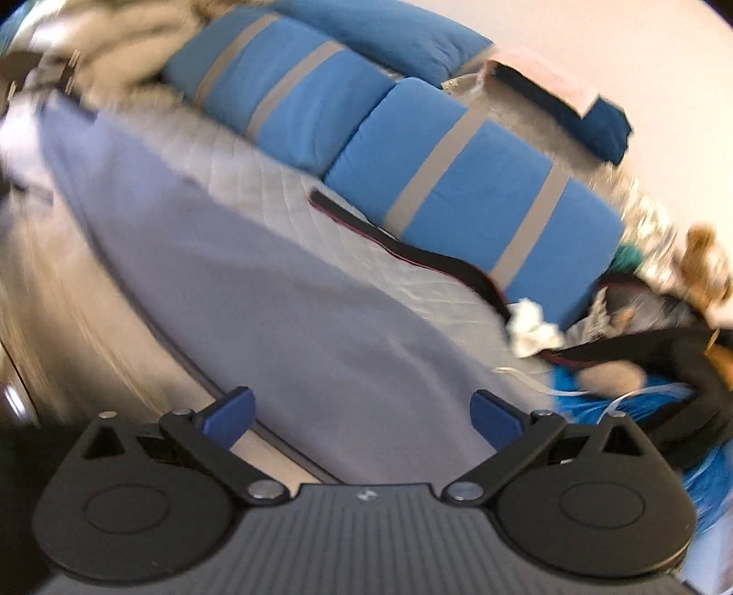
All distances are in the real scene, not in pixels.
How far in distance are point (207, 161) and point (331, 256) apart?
0.918 feet

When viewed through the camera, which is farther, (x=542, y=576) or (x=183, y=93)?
(x=183, y=93)

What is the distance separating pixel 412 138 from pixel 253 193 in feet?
1.088

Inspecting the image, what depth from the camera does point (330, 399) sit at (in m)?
0.239

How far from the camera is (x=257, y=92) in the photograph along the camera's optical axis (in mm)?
628

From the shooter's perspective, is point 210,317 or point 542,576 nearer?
point 542,576

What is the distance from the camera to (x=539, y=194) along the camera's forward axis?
55.9 cm

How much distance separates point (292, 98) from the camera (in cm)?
62.6

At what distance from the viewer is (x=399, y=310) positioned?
0.340 m

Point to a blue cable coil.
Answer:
(642,403)

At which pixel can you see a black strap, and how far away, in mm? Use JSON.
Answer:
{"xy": [435, 261], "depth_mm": 574}

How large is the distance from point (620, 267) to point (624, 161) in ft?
1.046

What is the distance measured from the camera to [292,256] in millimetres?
343

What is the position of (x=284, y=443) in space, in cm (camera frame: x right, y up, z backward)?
(-5.3, -8.8, -20.8)

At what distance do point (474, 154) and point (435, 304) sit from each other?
12.75 inches

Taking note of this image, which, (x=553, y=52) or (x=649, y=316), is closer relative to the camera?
(x=649, y=316)

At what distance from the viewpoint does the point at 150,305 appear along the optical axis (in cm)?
22.1

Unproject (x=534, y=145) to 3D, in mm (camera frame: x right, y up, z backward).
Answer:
(389, 377, -640)

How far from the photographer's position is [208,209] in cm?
32.7

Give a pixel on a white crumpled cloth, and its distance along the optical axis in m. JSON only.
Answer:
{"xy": [534, 327], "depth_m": 0.512}
